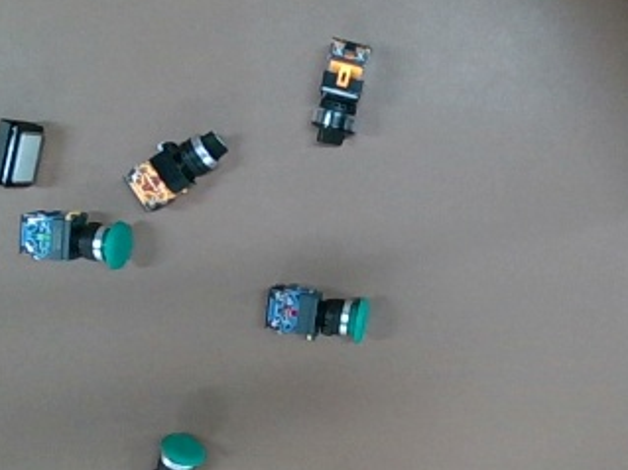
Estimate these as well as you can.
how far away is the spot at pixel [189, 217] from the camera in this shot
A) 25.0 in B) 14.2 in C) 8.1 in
A
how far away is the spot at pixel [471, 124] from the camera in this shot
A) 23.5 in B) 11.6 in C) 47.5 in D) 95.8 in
A
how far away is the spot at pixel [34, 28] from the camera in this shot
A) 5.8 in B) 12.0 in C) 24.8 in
C
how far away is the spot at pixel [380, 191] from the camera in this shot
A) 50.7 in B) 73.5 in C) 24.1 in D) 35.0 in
C
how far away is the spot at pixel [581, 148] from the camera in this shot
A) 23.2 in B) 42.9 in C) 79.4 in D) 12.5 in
A
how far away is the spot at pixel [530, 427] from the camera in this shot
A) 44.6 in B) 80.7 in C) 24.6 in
C
